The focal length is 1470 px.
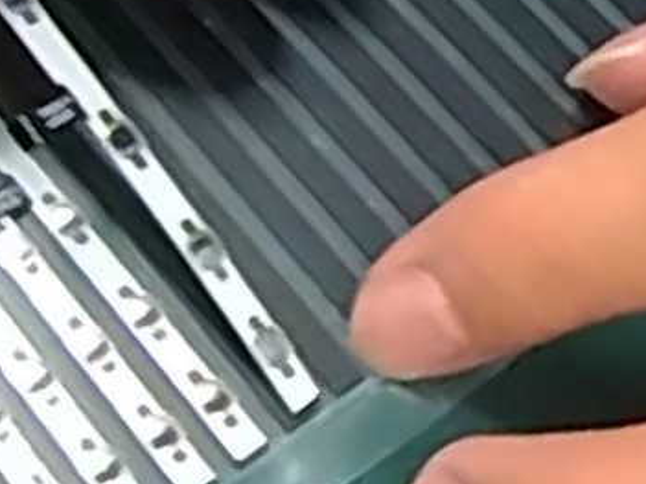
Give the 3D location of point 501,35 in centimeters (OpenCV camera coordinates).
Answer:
(2.1, -2.4, 17.8)

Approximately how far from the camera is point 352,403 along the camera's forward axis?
15.3 cm

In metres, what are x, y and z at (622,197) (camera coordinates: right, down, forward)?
(0.027, -0.004, 0.135)

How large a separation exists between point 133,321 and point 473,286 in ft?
0.119

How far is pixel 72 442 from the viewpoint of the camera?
14.8 cm

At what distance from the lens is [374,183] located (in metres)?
0.167

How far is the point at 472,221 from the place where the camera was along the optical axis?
144mm

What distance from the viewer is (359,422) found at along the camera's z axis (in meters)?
0.153

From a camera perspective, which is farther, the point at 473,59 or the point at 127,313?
the point at 473,59

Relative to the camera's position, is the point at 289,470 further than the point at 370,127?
No

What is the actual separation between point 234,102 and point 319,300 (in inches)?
1.08

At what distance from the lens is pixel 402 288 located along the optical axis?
15.0 centimetres

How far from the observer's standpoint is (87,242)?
0.519ft

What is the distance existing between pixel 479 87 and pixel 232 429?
0.053m

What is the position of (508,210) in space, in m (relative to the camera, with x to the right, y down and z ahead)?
(0.018, -0.003, 0.142)

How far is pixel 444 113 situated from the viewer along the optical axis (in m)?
0.173

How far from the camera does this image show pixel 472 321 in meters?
0.146

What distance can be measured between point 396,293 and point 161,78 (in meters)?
0.040

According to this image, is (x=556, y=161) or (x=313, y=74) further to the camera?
(x=313, y=74)

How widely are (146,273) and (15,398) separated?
0.020 metres
